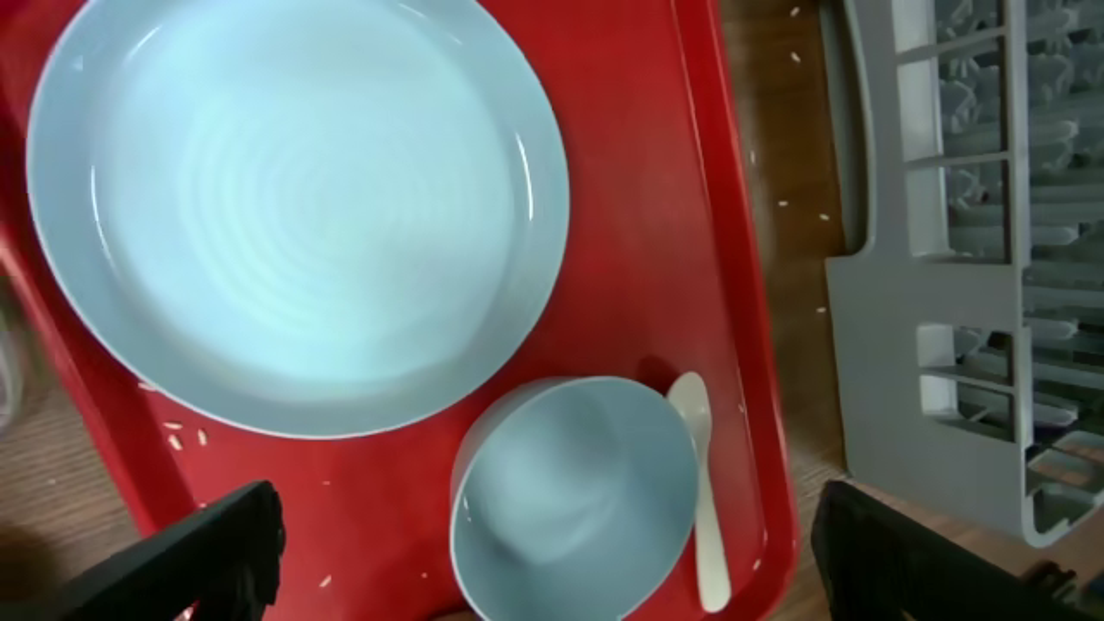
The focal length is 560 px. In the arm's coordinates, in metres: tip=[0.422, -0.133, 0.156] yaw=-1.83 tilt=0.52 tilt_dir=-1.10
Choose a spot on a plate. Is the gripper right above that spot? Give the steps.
Plate: pixel (294, 207)
Spot straight below the gripper: (403, 348)
Error right in the image ≈ -0.041 m
Error up in the image ≈ 0.060 m
Image right, in the arm's axes = (cos(yaw), sin(yaw)) = (cos(-1.83), sin(-1.83)) = (-0.256, -0.967)
Image up, in the arm's axes = (-sin(yaw), cos(yaw)) = (0.967, -0.256)
Move = error right × image right + error up × image up = -0.041 × (-0.256, -0.967) + 0.060 × (0.967, -0.256) = (0.069, 0.024) m
Goal = tip + move = (0.422, -0.133) + (0.069, 0.024) = (0.491, -0.109) m
Distance to move = √(0.069² + 0.024²) = 0.073 m
Lined up (within 0.02 m)? 0.073 ≥ 0.02, so no
